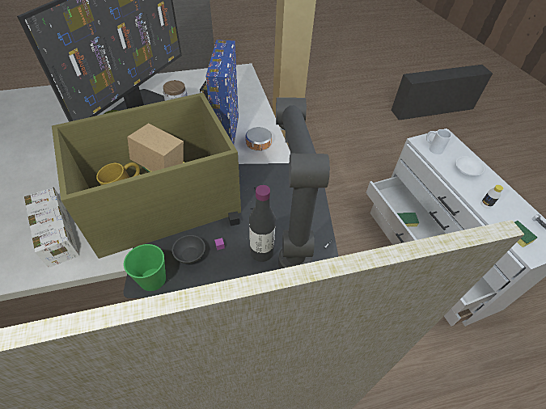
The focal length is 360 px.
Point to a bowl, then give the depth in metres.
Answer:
(188,249), 0.911 metres

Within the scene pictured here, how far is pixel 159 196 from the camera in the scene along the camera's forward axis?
0.827 meters

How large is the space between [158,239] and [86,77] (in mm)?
520

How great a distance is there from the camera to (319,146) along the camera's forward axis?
2.557 meters

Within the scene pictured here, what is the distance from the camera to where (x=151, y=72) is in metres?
1.257

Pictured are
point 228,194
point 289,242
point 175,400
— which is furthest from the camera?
point 228,194

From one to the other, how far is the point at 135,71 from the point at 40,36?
0.329m

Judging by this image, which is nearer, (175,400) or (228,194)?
(175,400)

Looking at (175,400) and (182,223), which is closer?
(175,400)

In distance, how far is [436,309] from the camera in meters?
0.502

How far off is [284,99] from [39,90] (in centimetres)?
104.2

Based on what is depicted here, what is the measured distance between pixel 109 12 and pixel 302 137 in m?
0.726

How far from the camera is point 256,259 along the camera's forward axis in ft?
2.934

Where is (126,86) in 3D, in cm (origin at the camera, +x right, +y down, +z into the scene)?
(-47.4, -38.0, 118.0)

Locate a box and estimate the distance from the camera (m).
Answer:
(154,148), 0.836 m

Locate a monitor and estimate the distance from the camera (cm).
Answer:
[105,43], 105.0 cm

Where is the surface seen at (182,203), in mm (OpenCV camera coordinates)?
(-220, -2, 875)

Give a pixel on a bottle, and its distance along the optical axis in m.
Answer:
(262, 226), 0.792 m

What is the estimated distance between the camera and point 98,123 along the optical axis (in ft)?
2.973

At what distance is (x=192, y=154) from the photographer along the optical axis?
1105mm

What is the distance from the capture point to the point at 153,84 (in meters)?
1.398
